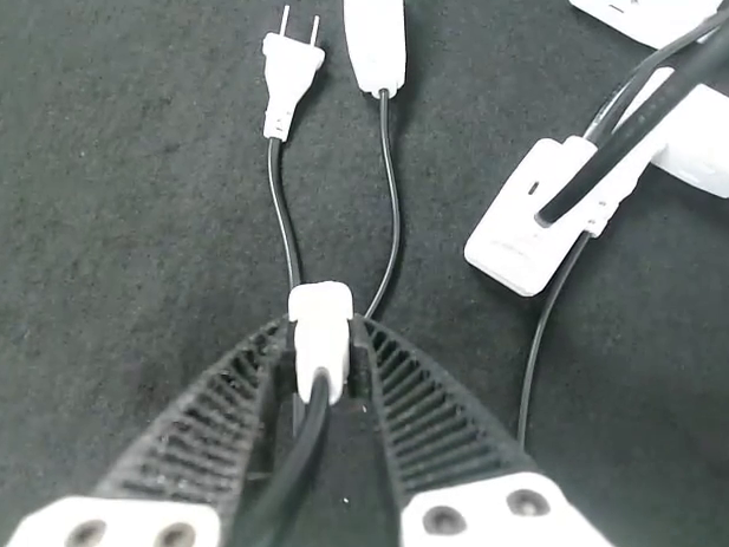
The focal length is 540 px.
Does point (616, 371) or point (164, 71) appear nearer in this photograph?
point (616, 371)

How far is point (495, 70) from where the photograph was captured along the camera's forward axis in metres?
0.216

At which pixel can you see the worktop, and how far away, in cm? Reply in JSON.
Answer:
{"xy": [109, 223], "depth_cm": 21.4}

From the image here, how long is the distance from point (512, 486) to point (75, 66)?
0.247m

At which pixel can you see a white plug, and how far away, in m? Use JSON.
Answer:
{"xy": [321, 307], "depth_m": 0.133}

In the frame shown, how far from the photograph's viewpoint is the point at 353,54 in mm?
206

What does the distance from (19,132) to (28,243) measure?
5.2 centimetres

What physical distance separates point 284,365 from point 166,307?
0.105 meters

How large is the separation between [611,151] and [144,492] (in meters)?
0.105

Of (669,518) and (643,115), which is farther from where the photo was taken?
(669,518)

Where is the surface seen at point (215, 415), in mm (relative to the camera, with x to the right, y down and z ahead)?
(-26, 25, 95)

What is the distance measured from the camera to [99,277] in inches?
8.23

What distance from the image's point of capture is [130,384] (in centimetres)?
19.8

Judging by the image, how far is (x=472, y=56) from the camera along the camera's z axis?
0.716 feet

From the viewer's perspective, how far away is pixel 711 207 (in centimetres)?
19.5

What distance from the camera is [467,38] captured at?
220 millimetres

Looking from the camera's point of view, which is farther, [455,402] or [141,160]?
[141,160]

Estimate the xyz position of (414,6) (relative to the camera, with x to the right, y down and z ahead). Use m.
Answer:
(0.021, -0.113, 0.226)

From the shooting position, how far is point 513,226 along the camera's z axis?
0.182 metres
